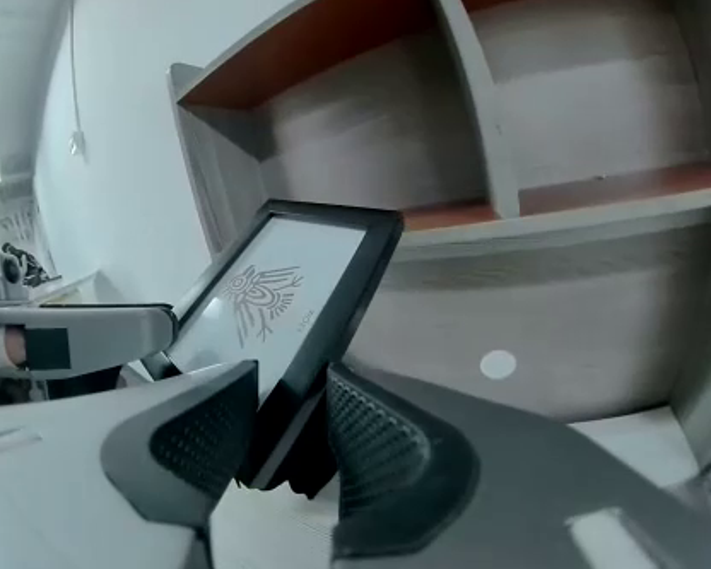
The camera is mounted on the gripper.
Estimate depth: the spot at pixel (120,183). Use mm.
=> 556 millimeters.
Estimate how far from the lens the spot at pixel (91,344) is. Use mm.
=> 79 millimeters.
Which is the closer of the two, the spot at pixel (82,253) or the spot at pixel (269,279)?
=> The spot at pixel (269,279).
